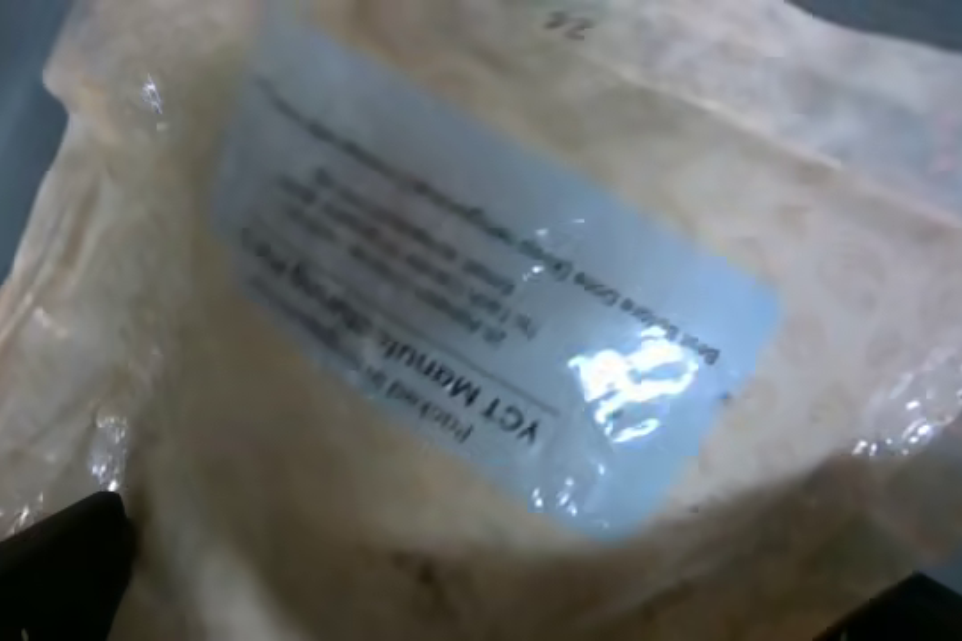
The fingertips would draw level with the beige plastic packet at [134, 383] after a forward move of 1.6 cm.
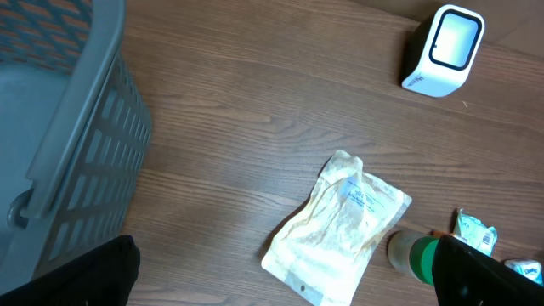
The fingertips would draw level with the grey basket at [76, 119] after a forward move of 7.9 cm.
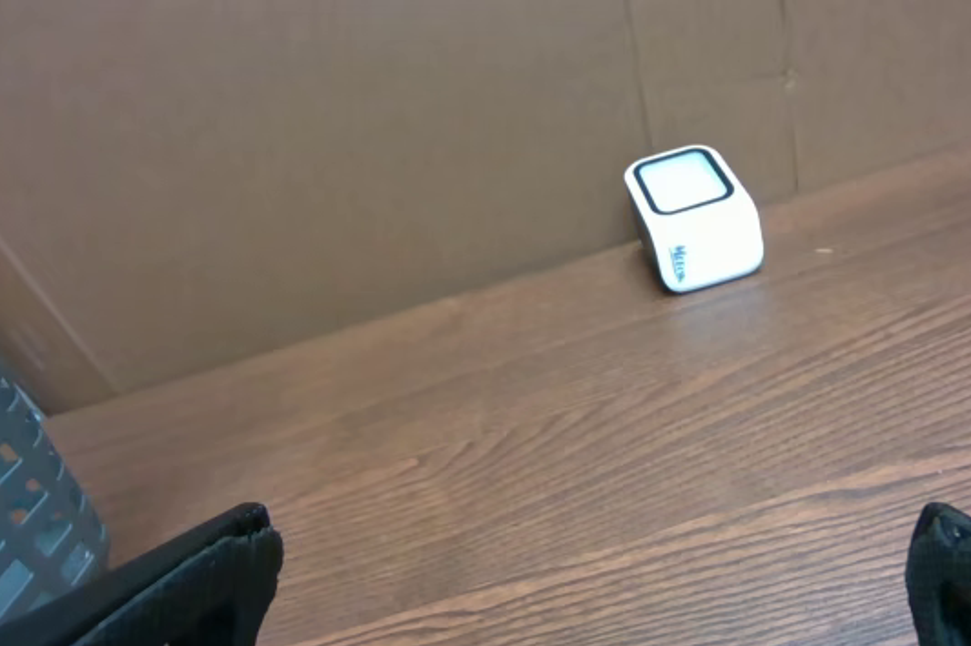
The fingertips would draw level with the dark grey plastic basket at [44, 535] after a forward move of 15.1 cm.
